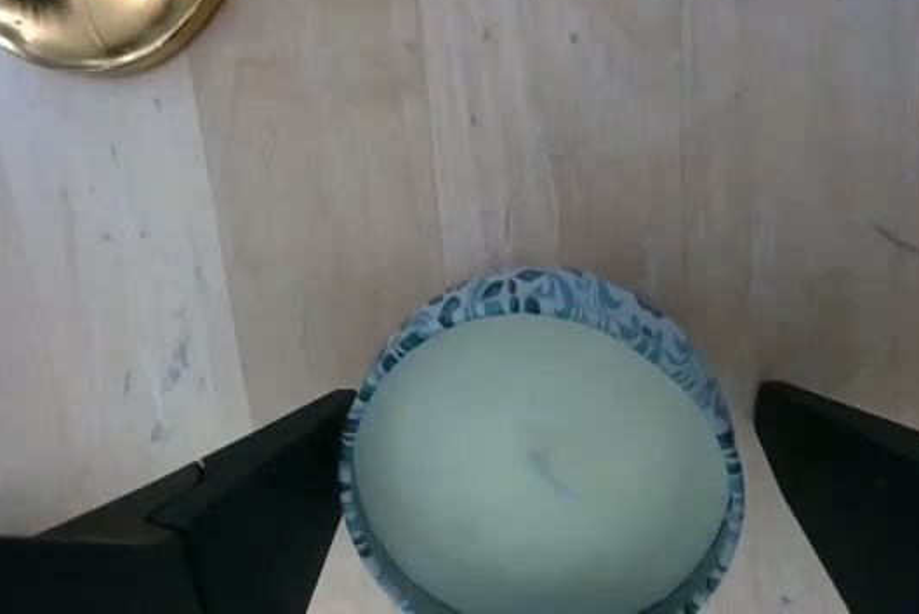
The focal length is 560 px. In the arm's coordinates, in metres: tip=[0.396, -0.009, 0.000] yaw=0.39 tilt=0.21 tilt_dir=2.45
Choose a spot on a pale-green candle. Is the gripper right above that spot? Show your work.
Pale-green candle: at (542, 486)
Going straight down, the gripper lands at: (555, 404)
Error right in the image ≈ -0.001 m
Error up in the image ≈ -0.006 m
Image right, in the arm's axes = (cos(yaw), sin(yaw)) = (cos(0.39), sin(0.39)) = (0.925, 0.380)
Image up, in the arm's axes = (-sin(yaw), cos(yaw)) = (-0.380, 0.925)
Move = error right · image right + error up · image up = -0.001 · (0.925, 0.380) + (-0.006) · (-0.380, 0.925) = (0.001, -0.006) m
New position = tip + move = (0.396, -0.009) + (0.001, -0.006) = (0.397, -0.015) m
Length of the move = √(0.001² + (-0.006)²) = 0.006 m
Lined up (within 0.02 m)? 0.006 < 0.02, so yes
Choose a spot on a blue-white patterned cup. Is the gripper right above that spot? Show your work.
Blue-white patterned cup: at (561, 293)
Going straight down, the gripper lands at: (555, 404)
Error right in the image ≈ 0.001 m
Error up in the image ≈ 0.026 m
Image right, in the arm's axes = (cos(yaw), sin(yaw)) = (cos(0.39), sin(0.39)) = (0.925, 0.380)
Image up, in the arm's axes = (-sin(yaw), cos(yaw)) = (-0.380, 0.925)
Move = error right · image right + error up · image up = 0.001 · (0.925, 0.380) + 0.026 · (-0.380, 0.925) = (-0.009, 0.024) m
New position = tip + move = (0.396, -0.009) + (-0.009, 0.024) = (0.387, 0.015) m
Length of the move = √((-0.009)² + 0.024²) = 0.026 m
Lined up (within 0.02 m)? 0.026 ≥ 0.02, so no
